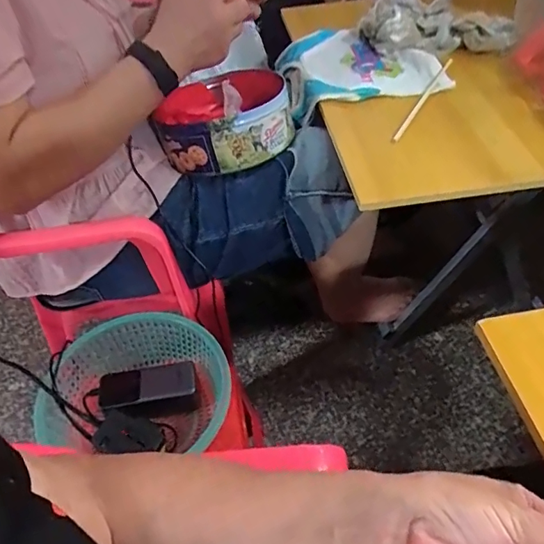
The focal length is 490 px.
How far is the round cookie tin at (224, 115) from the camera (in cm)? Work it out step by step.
Edges: (159, 137), (289, 100)
Real size ≈ 19.4 cm
Apparent size = √((289 - 159)² + (137 - 100)²) = 135 px
Distance = focal length × real size / apparent size = 490 × 19.4 / 135 = 70.4 cm
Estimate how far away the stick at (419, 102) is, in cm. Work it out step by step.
Edges: (451, 58), (393, 142)
Real size ≈ 14.5 cm
Apparent size = √((451 - 393)² + (142 - 58)²) = 102 px
Distance = focal length × real size / apparent size = 490 × 14.5 / 102 = 69.7 cm
